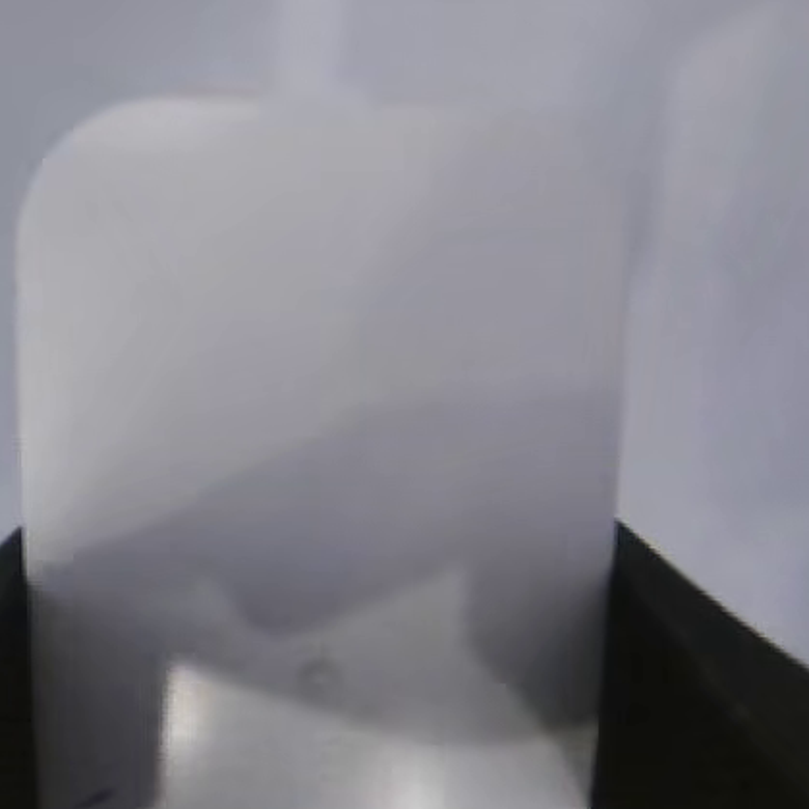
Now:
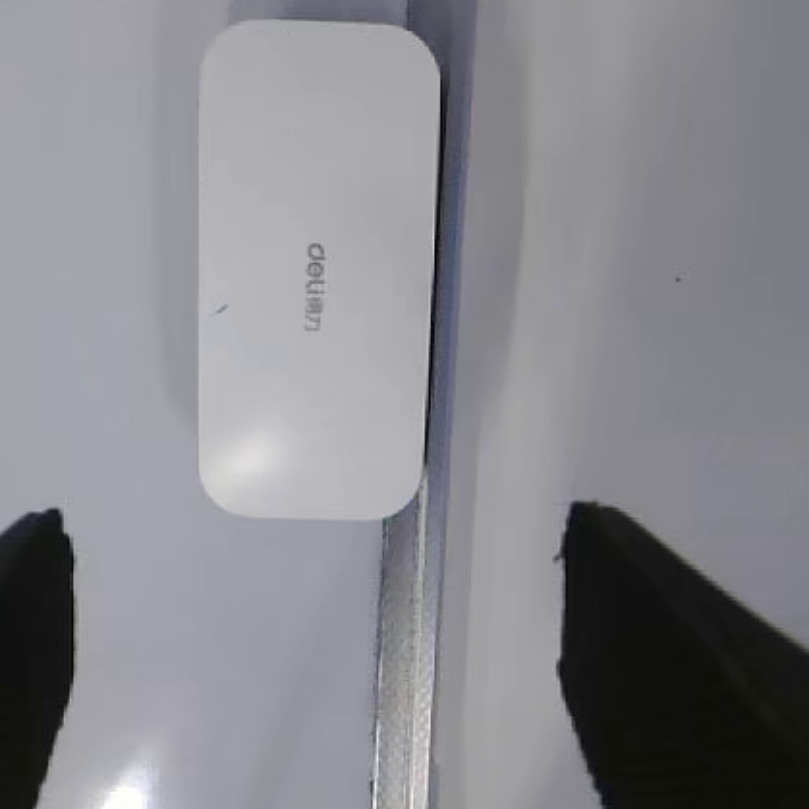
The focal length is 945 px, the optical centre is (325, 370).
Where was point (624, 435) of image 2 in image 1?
out of view
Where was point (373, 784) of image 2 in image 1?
out of view
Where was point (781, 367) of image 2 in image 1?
out of view
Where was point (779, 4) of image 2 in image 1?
out of view
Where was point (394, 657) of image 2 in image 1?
out of view
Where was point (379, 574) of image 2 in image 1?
out of view
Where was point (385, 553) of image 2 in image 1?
out of view
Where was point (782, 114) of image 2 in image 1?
out of view
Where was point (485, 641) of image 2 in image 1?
out of view
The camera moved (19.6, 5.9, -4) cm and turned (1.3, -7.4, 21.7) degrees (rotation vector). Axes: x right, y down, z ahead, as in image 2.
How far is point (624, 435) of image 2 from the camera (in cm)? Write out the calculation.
Match in image 1: out of view, so can't triangulate
Estimated depth ≈ 30.2 cm
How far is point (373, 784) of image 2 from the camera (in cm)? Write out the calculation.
Match in image 1: out of view, so can't triangulate
Estimated depth ≈ 31.1 cm
